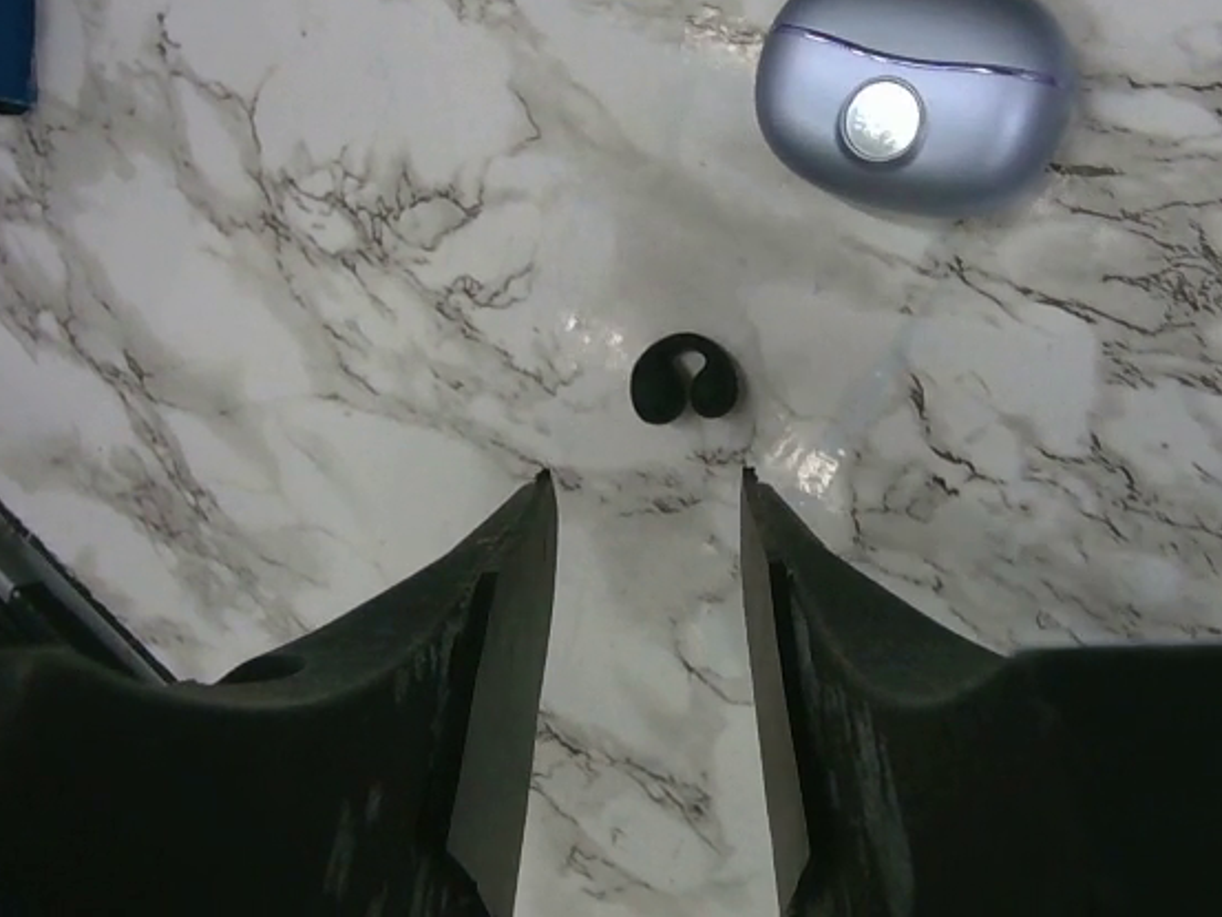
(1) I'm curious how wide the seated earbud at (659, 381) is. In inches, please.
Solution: Around 0.7 inches across.
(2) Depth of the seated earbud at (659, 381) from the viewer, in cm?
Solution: Close to 21.6 centimeters.
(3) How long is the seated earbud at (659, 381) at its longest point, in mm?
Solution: I'd say 26 millimeters.
